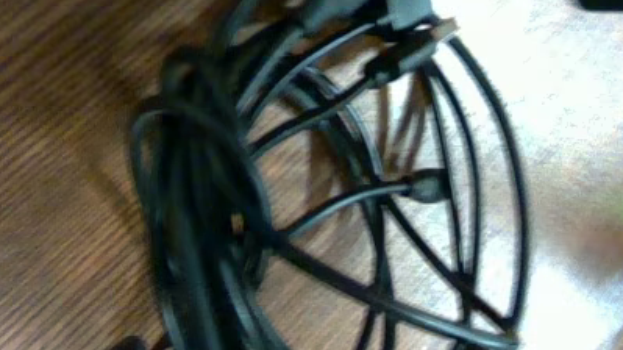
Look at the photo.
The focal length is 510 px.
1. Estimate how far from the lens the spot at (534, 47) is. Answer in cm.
18
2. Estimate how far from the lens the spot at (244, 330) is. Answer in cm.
11
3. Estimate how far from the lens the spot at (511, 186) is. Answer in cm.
19
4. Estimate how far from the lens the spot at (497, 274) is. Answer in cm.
20
